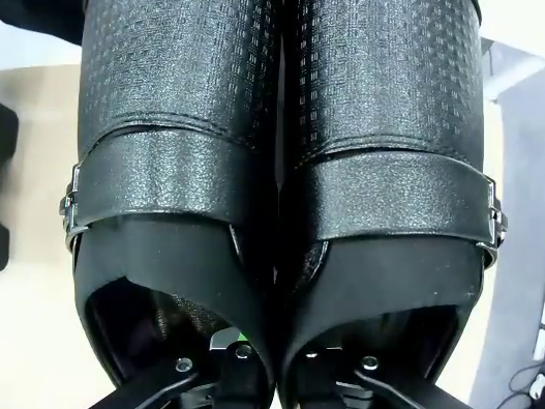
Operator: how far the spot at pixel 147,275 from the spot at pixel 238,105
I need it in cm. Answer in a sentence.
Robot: The Euclidean distance from the spot at pixel 147,275 to the spot at pixel 238,105 measures 5.5 cm.
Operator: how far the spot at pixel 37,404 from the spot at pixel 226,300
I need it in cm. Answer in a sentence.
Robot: The Euclidean distance from the spot at pixel 37,404 to the spot at pixel 226,300 measures 38.3 cm.
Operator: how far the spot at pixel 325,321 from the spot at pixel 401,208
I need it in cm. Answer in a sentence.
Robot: The Euclidean distance from the spot at pixel 325,321 to the spot at pixel 401,208 measures 3.6 cm.
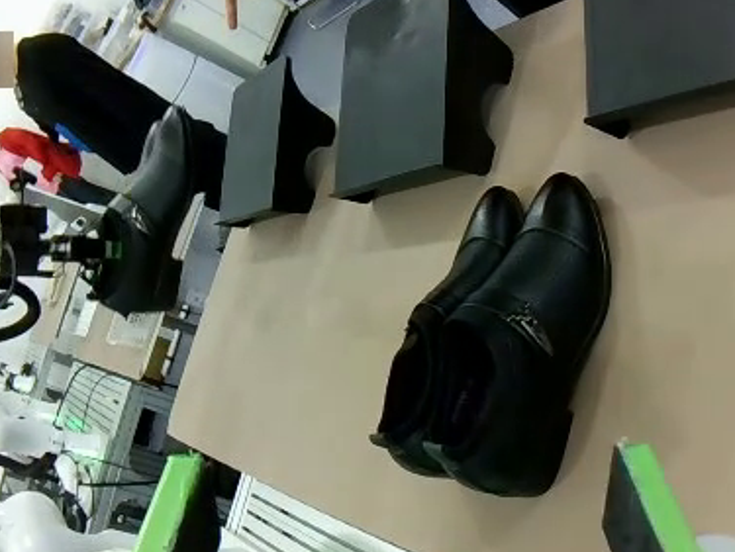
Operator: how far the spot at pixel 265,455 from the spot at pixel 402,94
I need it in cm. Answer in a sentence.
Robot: The Euclidean distance from the spot at pixel 265,455 to the spot at pixel 402,94 measures 48.1 cm.
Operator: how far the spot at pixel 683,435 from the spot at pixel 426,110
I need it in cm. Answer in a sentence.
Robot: The Euclidean distance from the spot at pixel 683,435 to the spot at pixel 426,110 measures 42.7 cm.
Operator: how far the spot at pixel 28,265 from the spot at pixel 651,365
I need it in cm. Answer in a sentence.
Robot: The Euclidean distance from the spot at pixel 28,265 to the spot at pixel 651,365 measures 72.0 cm.
